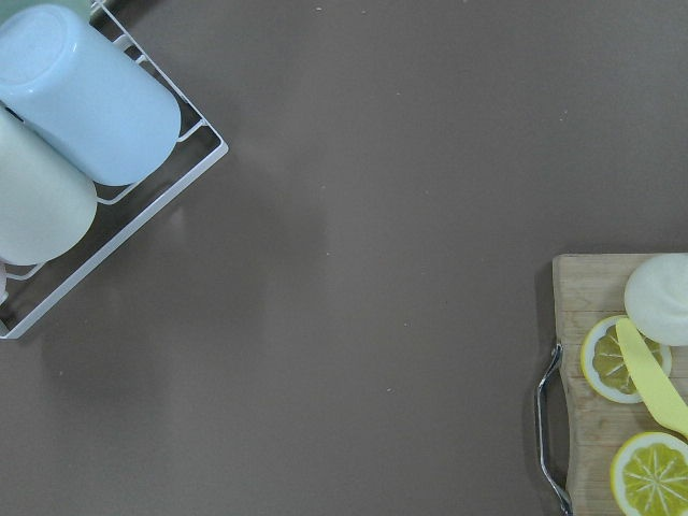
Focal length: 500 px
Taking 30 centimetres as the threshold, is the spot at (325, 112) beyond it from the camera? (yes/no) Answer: yes
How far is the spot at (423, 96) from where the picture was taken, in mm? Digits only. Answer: 392
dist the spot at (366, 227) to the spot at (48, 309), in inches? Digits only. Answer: 10.0
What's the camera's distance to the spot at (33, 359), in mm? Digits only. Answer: 384
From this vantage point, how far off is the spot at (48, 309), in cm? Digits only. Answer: 38.9
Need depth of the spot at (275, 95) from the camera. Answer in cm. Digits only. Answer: 40.1
